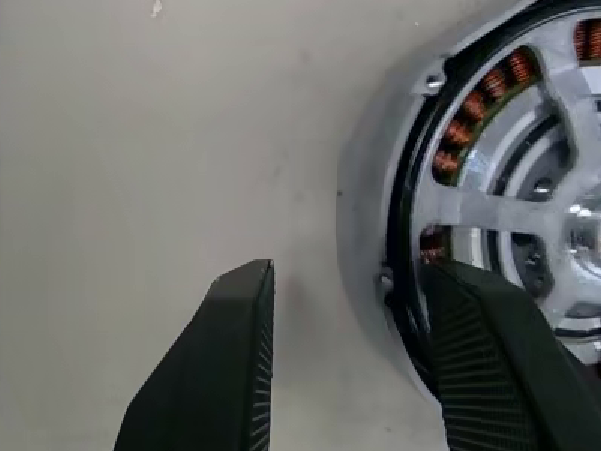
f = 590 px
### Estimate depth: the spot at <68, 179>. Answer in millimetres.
Around 110 mm.

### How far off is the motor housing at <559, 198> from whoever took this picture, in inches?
4.1 in from the camera.

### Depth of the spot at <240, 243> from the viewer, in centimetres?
Roughly 11.9 cm from the viewpoint.

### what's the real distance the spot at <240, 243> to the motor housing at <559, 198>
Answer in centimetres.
They're about 5.9 cm apart.

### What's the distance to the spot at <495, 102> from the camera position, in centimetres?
Approximately 10.2 cm.

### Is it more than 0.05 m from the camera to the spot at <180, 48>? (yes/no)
Yes.

